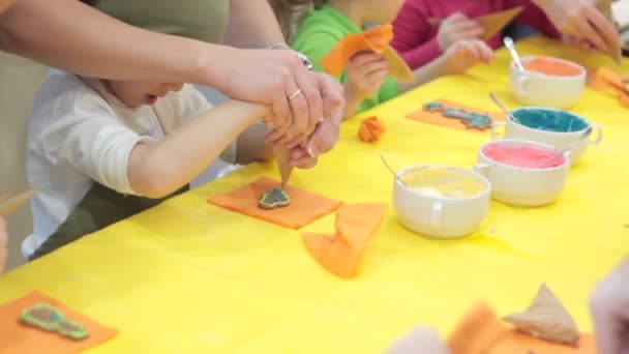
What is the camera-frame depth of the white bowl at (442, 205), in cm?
100.0
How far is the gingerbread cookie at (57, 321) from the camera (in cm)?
78.5
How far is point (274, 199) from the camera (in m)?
1.074
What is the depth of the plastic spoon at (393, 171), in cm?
119.7
